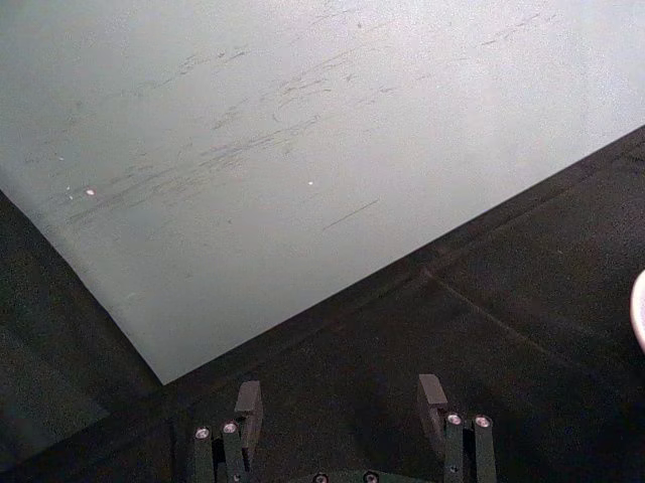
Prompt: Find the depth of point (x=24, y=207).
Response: 57.7 cm

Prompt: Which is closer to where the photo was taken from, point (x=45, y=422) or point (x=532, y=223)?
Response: Point (x=532, y=223)

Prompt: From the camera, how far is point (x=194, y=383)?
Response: 39.7 cm

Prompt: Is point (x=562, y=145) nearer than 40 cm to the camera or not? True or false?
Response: False

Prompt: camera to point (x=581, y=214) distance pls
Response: 40.7 cm

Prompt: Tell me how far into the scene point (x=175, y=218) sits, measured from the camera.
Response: 65.2 cm

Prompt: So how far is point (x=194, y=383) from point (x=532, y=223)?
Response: 38.9 cm

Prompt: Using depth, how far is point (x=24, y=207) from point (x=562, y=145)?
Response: 104.1 cm

